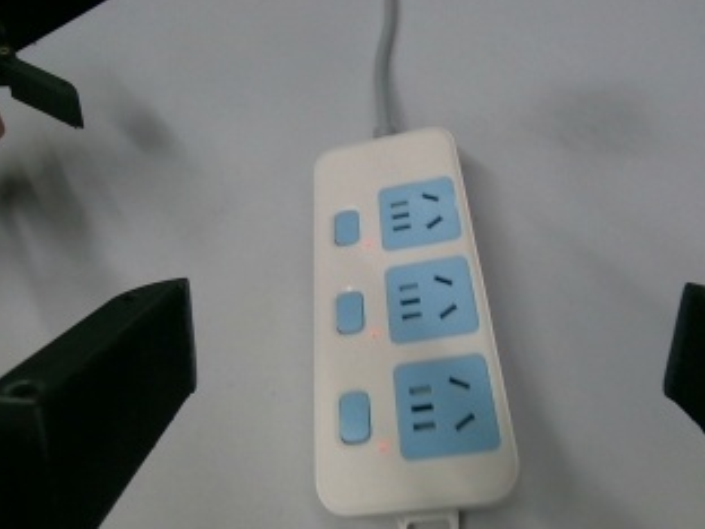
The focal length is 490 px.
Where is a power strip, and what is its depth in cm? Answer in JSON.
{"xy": [414, 423], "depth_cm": 17.3}
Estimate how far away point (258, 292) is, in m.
0.251
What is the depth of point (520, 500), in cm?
17.9
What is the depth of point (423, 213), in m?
0.216
